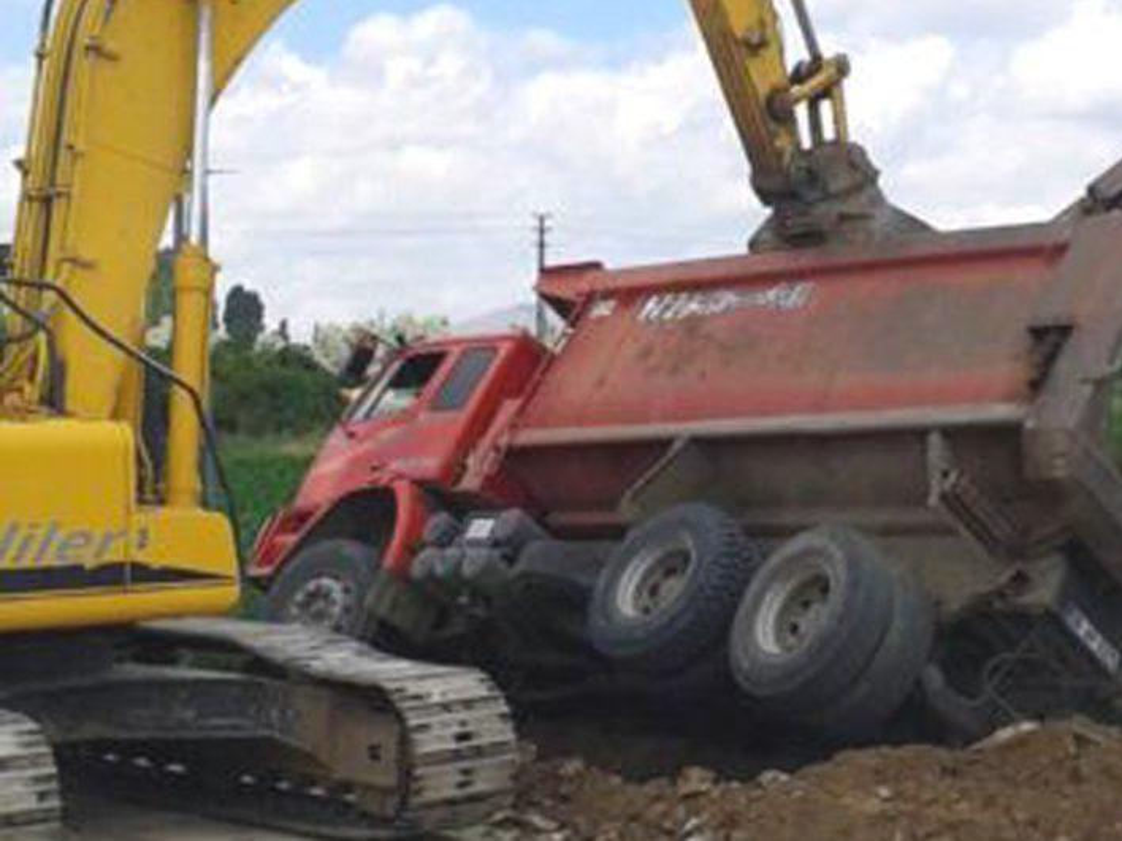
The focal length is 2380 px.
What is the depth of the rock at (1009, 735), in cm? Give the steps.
Endpoints: (970, 749), (1039, 722)
Physical size ≈ 29.0 cm
Apparent size = √((1039 − 970)² + (749 − 722)²) = 74 px
Distance = focal length × physical size ÷ apparent size = 2380 × 29.0 ÷ 74 = 932.7 cm
